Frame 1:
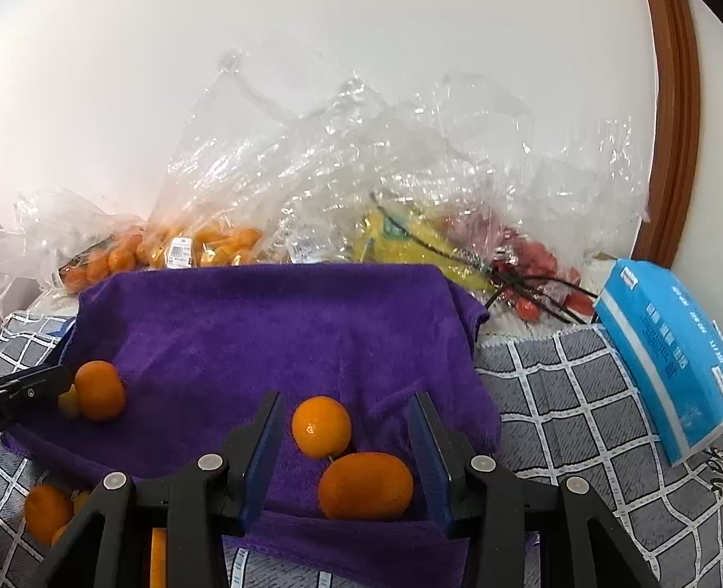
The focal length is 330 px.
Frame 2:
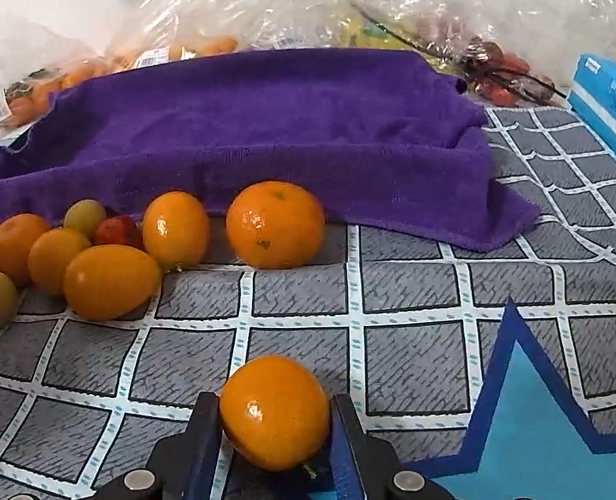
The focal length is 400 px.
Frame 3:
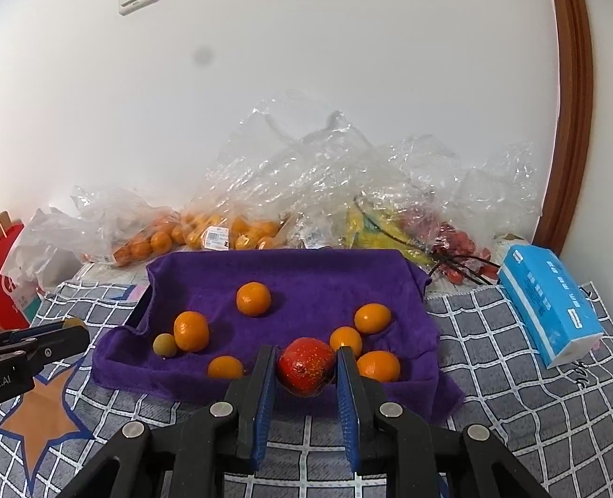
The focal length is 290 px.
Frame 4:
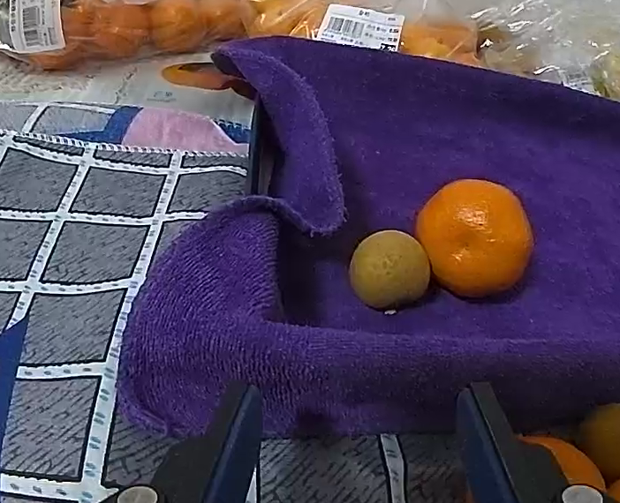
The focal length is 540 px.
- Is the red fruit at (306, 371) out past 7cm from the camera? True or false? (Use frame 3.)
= True.
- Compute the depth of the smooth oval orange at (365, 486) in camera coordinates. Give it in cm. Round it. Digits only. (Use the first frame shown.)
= 12
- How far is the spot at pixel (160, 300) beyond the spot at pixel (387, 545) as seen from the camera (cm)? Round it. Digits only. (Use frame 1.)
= 18
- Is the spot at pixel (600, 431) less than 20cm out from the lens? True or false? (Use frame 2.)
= True.
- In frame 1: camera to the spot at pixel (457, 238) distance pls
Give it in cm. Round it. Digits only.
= 28
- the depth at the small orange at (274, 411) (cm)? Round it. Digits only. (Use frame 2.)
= 10
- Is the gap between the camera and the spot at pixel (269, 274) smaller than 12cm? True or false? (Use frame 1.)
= False.
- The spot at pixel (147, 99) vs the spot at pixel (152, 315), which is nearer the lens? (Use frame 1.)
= spot at pixel (152, 315)
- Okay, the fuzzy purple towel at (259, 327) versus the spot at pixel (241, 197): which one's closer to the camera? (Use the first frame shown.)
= fuzzy purple towel at (259, 327)
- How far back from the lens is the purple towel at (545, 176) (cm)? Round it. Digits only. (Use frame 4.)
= 28
